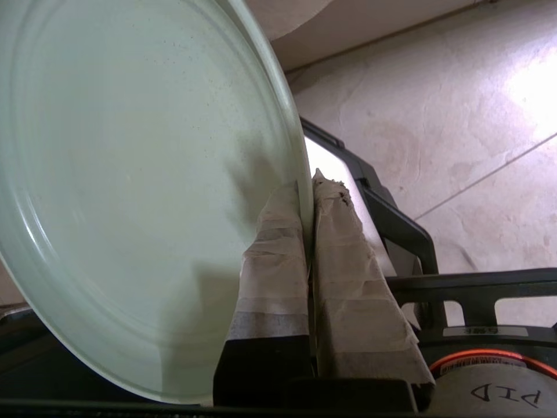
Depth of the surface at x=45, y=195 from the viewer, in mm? approx. 193 mm
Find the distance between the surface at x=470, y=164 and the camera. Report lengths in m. approx. 0.601 m
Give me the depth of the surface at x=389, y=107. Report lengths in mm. approx. 635 mm
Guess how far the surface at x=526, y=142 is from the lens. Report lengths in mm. approx. 565 mm
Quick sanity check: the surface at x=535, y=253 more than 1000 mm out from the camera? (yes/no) no
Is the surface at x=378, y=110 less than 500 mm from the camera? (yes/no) no
